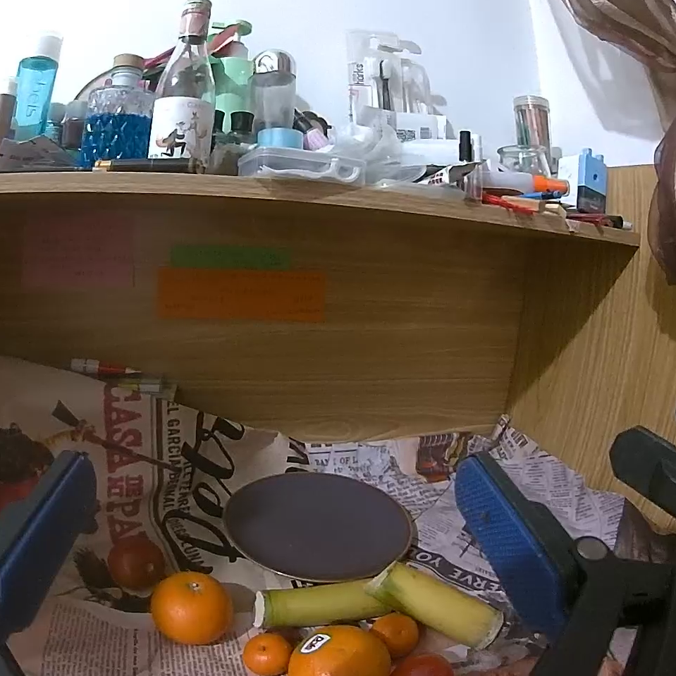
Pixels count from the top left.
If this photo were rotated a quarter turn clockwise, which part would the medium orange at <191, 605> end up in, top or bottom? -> Top.
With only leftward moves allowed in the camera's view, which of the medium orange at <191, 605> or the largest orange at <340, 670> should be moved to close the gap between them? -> The largest orange.
